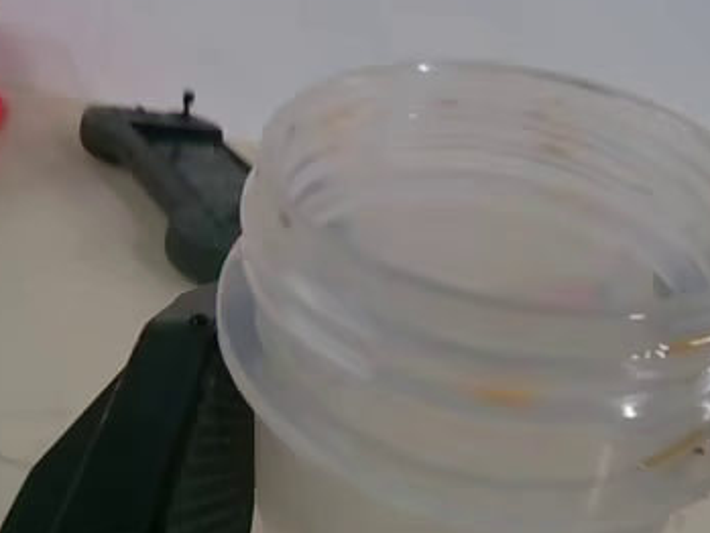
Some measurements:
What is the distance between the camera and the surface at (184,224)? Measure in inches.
16.8
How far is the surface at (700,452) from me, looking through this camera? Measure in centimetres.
6.7
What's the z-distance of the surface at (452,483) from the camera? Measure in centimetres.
6.5
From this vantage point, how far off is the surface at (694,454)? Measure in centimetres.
6.6
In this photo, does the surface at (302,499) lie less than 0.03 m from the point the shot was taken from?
no
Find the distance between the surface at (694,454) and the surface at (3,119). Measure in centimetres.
56.4
